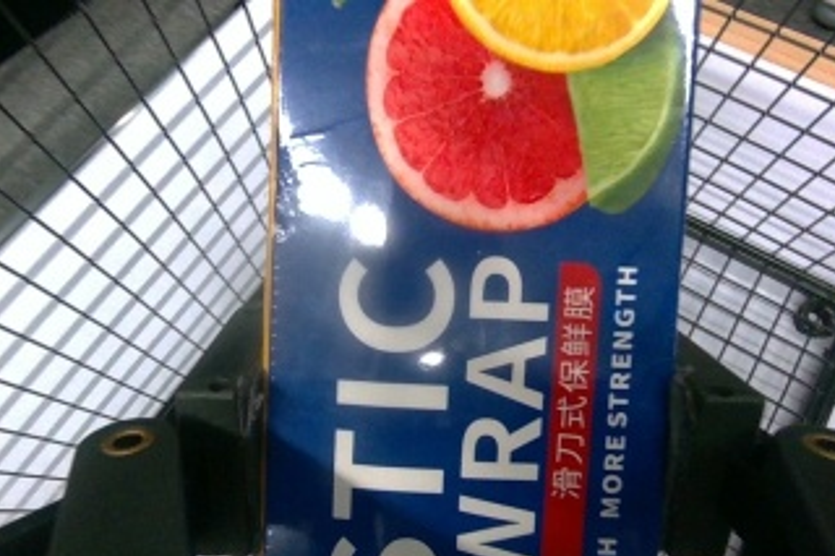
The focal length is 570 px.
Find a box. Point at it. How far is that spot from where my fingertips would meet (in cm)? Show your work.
Where the fingertips would meet: at (427, 345), depth ~ 11.2 cm
Box: at (478, 220), depth ~ 6.2 cm
Ahead = object depth - fingertip depth = 6.2 - 11.2 = -5.0 cm
Right of the fingertips ~ 0.2 cm
Down from the fingertips ~ -1.7 cm
Straight-line distance = sqrt(ahead**2 + right**2 + down**2) = sqrt((-5.0)**2 + 0.2**2 + (-1.7)**2) = 5.3 cm
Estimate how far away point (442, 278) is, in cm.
6.3
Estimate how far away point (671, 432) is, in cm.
6.1
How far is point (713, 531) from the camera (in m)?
0.060
